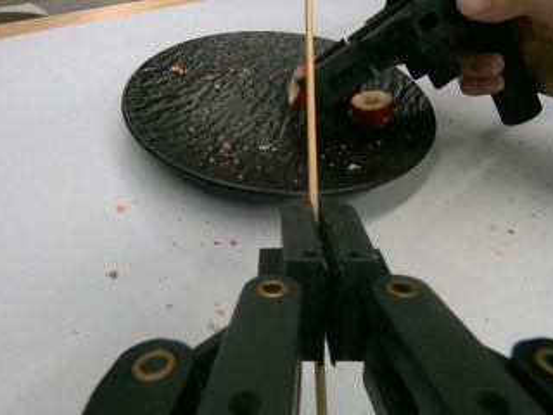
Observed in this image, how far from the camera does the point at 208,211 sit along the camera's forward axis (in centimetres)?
20.5

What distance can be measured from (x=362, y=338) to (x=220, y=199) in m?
0.146

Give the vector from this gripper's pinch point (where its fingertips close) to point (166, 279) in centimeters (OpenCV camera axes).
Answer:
(-6.1, 2.6, 6.1)

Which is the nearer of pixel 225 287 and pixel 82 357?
pixel 82 357

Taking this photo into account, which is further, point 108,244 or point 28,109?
point 28,109

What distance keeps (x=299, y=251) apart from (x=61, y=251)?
0.483 feet

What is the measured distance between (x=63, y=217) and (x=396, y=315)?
187 mm

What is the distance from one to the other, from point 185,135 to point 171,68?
0.081 m

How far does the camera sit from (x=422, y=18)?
0.615ft

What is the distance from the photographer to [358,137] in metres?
0.246

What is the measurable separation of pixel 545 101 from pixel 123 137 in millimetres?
349

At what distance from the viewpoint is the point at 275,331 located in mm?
60

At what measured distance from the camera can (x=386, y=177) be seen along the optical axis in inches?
8.02

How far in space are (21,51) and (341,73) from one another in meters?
0.279

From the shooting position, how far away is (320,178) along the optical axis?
20.4 cm

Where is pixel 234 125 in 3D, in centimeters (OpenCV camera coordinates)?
(-2.8, -5.4, 24.6)

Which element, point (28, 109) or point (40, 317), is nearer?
point (40, 317)

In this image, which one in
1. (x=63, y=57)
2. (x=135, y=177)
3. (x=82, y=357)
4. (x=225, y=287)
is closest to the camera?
(x=82, y=357)

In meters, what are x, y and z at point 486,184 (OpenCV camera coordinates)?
(0.136, -0.015, 0.241)

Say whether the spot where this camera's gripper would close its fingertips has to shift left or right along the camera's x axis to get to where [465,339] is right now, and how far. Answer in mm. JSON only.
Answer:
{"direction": "right", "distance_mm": 19}

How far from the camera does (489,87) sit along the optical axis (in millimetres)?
232

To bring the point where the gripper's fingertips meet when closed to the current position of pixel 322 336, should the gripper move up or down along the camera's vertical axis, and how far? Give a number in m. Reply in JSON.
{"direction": "down", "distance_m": 0.021}

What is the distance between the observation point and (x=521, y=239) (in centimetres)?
20.8

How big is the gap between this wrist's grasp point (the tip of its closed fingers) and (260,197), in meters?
0.104

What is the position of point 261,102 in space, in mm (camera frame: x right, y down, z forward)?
(-11, -75, 270)

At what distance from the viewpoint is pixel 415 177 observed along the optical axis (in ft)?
0.792

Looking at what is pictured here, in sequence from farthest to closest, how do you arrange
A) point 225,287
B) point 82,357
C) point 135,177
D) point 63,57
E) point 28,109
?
point 63,57
point 28,109
point 135,177
point 225,287
point 82,357
